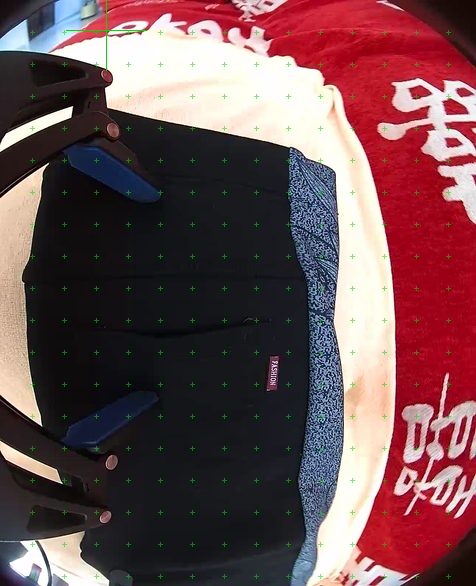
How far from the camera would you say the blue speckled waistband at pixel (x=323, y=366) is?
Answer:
0.144 m
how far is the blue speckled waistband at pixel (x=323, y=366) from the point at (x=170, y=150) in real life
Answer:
0.181 m
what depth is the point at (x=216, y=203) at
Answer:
0.131 m
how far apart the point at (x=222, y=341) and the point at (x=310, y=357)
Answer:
0.065 m
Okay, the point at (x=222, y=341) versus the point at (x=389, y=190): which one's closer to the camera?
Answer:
the point at (x=222, y=341)
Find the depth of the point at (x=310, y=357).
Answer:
0.144 m
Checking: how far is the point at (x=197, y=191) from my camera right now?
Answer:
0.128 m
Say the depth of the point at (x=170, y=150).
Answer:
0.123 m
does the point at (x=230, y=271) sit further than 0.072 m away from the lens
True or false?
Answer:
true
